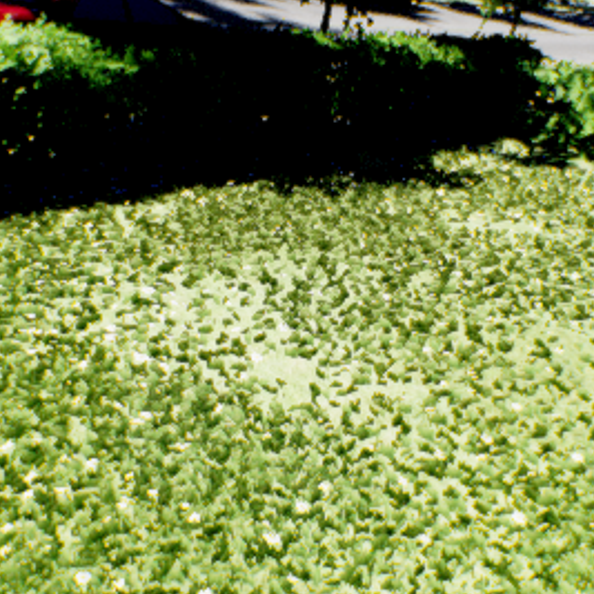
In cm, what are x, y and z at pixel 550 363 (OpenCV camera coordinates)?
(221, 58, 621)

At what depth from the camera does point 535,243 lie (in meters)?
9.04

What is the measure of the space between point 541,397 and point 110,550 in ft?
11.7

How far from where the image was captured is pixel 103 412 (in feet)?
16.3

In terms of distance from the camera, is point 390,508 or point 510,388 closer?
point 390,508

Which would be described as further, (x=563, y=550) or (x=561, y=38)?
(x=561, y=38)

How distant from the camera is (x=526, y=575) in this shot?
13.2ft

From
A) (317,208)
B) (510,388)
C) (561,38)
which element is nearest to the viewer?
(510,388)

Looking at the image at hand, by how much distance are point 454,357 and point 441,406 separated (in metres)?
0.83

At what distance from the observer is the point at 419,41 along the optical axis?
1335 centimetres

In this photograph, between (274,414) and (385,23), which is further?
(385,23)

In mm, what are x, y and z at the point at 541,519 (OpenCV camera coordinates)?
(1509, 1369, 4418)

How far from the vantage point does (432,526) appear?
4351 mm

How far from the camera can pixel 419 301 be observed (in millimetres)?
7215

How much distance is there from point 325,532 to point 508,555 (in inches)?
42.1

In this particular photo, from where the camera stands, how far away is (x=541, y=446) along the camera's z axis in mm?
5072

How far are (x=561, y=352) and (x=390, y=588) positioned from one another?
3.39 meters

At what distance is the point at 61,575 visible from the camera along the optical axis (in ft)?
12.3

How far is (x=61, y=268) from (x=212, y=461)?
3009 millimetres

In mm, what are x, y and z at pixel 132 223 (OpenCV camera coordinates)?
(-1902, -852, 8216)

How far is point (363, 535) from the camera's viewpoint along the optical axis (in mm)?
4324

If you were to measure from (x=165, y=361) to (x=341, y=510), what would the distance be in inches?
78.0

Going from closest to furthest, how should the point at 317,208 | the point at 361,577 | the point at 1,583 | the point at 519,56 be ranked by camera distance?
the point at 1,583 → the point at 361,577 → the point at 317,208 → the point at 519,56
